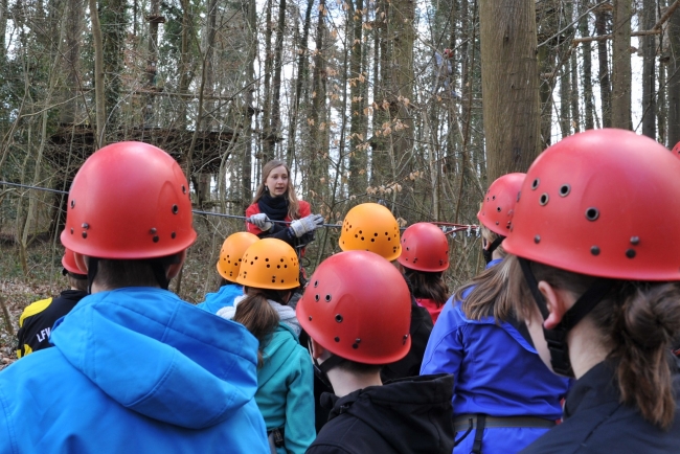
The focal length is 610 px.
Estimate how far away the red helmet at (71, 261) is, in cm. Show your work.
Opposite edges: (65, 247), (82, 275)
Real size ≈ 18.8 cm
Apparent size = √((82 - 65)² + (275 - 247)²) = 33 px
Depth = focal length × real size / apparent size = 610 × 18.8 / 33 = 347.5 cm
